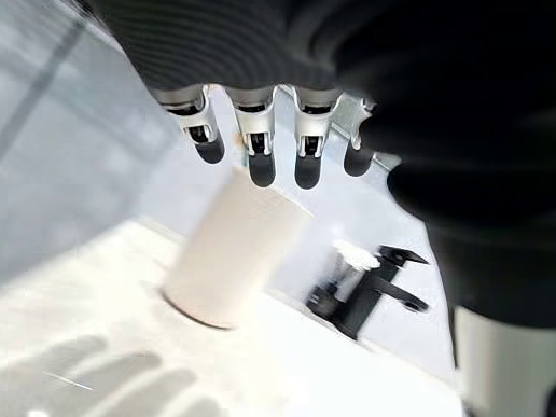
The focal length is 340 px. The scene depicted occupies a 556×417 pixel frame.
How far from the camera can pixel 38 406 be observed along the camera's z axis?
14.4 cm

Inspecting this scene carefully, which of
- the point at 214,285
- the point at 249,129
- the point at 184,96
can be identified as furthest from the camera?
the point at 214,285

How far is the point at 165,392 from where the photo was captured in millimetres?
183

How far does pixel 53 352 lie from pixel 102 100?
442mm

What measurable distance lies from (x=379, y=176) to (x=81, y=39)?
54.1 cm

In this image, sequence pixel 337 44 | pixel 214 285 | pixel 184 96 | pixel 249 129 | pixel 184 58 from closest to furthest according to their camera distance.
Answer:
1. pixel 337 44
2. pixel 184 58
3. pixel 184 96
4. pixel 249 129
5. pixel 214 285

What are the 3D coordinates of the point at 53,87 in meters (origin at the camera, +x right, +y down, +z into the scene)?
(-0.321, -0.172, 0.504)

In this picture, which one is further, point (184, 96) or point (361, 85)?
point (184, 96)

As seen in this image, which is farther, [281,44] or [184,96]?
[184,96]

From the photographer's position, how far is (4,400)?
0.14 m

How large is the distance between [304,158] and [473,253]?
0.413ft

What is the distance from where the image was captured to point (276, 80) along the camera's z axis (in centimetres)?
8.8

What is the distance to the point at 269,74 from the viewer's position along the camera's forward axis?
0.273 ft

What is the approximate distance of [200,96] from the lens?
0.430ft

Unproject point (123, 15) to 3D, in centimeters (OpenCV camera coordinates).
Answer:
(-3.2, -4.0, 7.4)

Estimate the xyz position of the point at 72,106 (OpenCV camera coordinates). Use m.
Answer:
(-0.299, -0.149, 0.512)

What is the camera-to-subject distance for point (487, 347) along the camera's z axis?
0.07m

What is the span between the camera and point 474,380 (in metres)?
0.08

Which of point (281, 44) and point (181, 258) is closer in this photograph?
point (281, 44)

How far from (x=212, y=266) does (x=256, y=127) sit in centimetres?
17.9

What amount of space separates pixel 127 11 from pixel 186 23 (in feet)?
0.04

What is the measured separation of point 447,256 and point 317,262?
0.60 m

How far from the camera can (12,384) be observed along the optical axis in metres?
0.15
